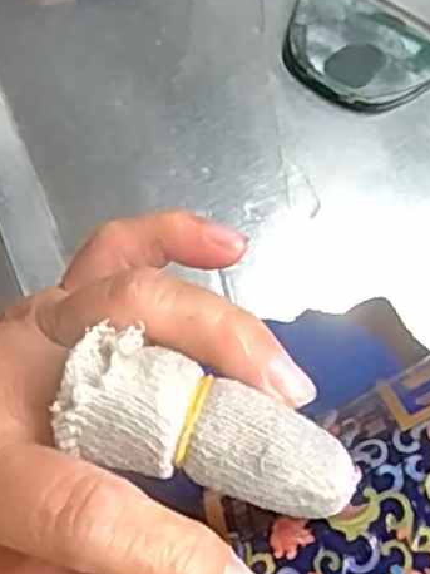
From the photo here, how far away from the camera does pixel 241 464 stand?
7.28 inches

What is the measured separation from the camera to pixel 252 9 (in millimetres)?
379

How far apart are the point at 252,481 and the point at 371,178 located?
20.0 cm

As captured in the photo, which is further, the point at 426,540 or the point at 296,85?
the point at 296,85

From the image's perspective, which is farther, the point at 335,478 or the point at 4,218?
the point at 4,218

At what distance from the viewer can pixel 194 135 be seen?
35.6cm

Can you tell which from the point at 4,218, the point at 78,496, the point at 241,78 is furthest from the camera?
the point at 241,78

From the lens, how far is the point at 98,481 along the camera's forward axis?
181mm

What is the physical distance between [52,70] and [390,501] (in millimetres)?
245

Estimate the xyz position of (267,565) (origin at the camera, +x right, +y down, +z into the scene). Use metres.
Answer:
(0.012, 0.064, 0.198)

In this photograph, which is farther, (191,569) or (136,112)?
(136,112)

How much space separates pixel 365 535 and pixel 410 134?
215mm

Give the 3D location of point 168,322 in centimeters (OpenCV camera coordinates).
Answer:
(-1.1, 0.8, 19.7)

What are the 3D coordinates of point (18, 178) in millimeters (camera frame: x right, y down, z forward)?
(-81, -44, 343)

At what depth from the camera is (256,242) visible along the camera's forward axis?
1.129ft

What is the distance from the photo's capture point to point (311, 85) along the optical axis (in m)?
0.363

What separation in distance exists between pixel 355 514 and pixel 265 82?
22.1 cm

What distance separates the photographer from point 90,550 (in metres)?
0.176

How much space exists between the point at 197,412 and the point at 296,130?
0.658 feet

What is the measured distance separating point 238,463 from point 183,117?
0.208m

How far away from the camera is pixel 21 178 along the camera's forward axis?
0.344 metres

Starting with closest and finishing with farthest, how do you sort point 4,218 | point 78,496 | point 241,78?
point 78,496
point 4,218
point 241,78

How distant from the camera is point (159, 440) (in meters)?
0.184
